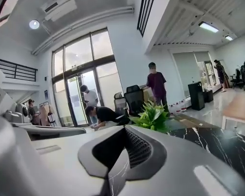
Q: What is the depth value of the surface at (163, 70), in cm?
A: That's 244.2 centimetres.
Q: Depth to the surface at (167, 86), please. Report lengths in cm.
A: Its depth is about 247.3 centimetres.
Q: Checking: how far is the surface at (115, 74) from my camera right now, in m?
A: 2.831 metres, roughly.
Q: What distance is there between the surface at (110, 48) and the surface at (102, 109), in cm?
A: They're about 262.3 centimetres apart.
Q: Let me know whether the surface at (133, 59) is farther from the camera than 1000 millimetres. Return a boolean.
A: true
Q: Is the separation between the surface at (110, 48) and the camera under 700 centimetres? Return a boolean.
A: true
